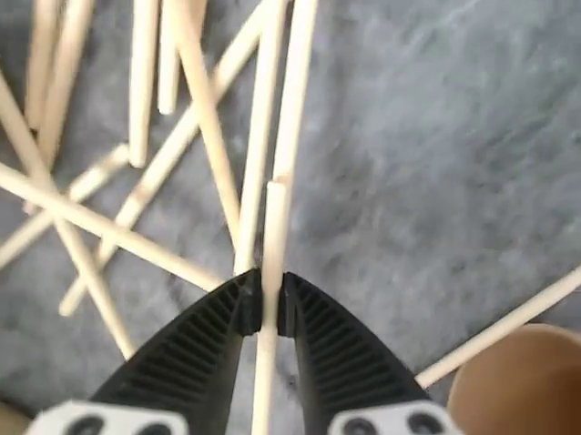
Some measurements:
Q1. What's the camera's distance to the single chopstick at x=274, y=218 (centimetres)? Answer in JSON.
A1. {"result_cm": 12.0}

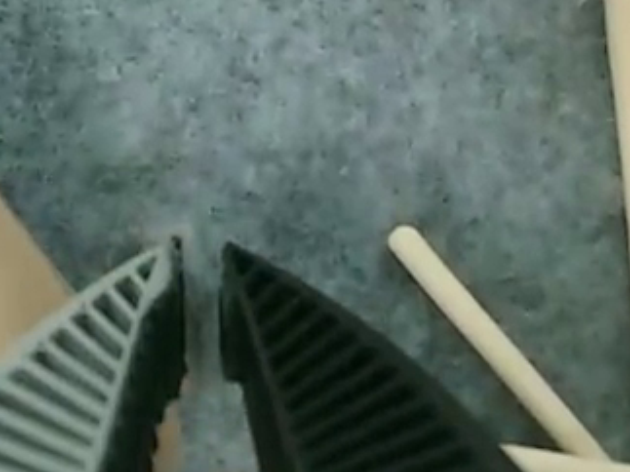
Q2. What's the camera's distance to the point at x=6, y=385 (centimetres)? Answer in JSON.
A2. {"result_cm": 9.7}

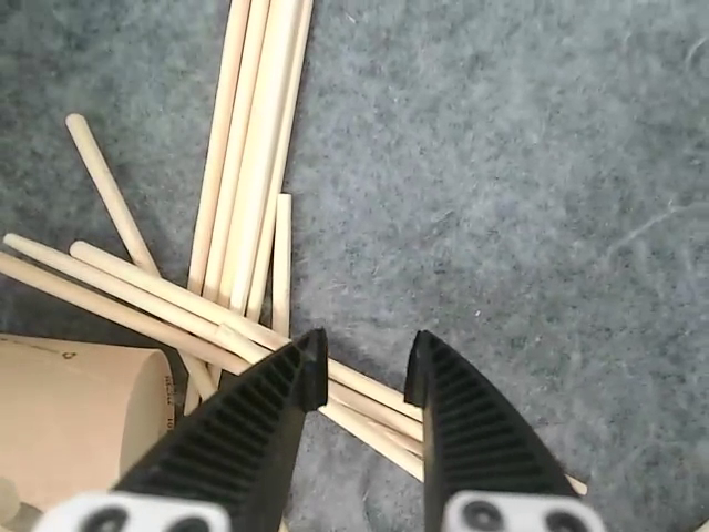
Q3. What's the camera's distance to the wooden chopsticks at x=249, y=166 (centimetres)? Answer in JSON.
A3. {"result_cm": 16.3}

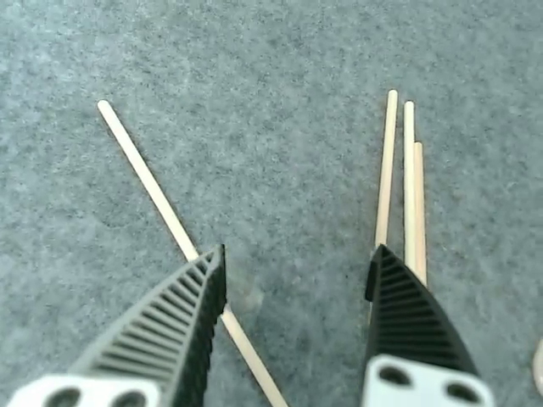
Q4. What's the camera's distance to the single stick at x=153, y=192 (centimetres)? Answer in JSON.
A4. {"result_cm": 18.2}

